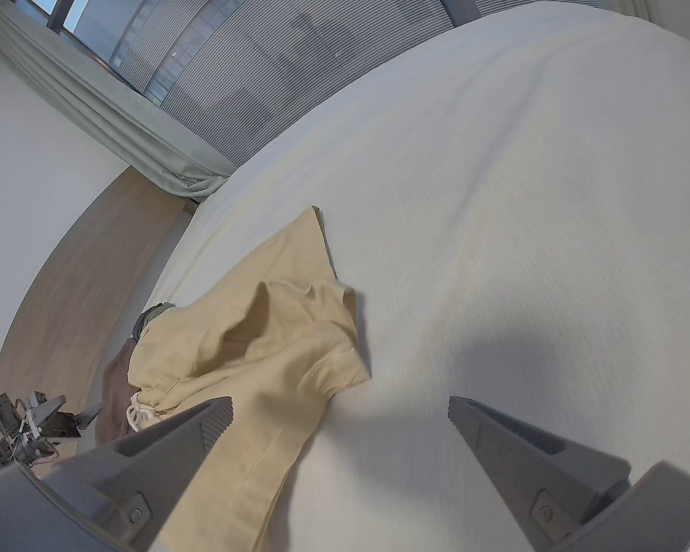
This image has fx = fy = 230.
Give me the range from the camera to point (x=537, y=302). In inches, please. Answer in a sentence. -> The camera is separated from point (x=537, y=302) by 3.7 in.
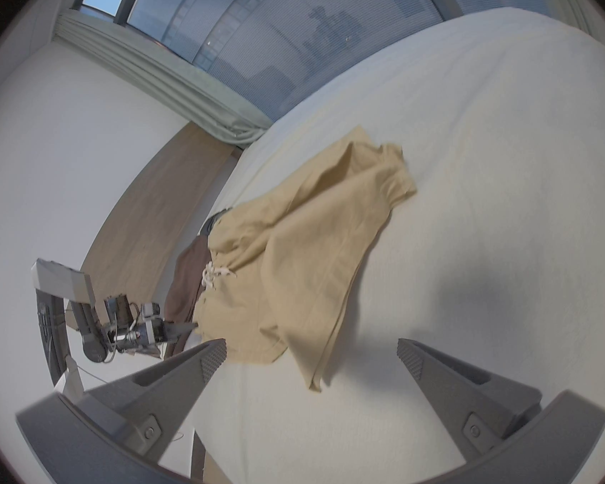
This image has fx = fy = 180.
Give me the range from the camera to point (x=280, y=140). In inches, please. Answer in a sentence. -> The camera is separated from point (x=280, y=140) by 26.1 in.
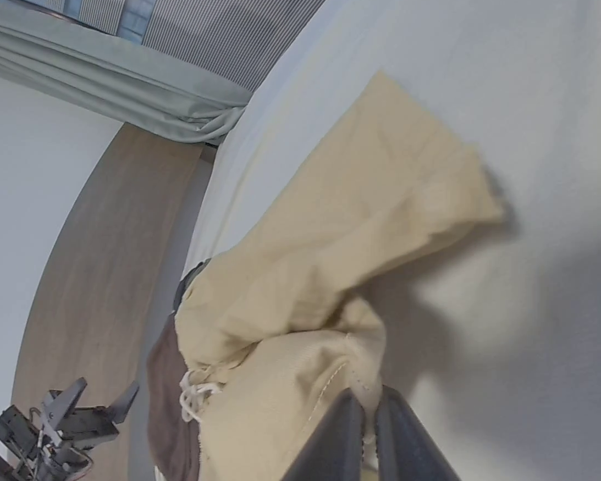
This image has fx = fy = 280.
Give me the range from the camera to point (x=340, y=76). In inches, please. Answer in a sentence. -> The camera is separated from point (x=340, y=76) by 12.9 in.
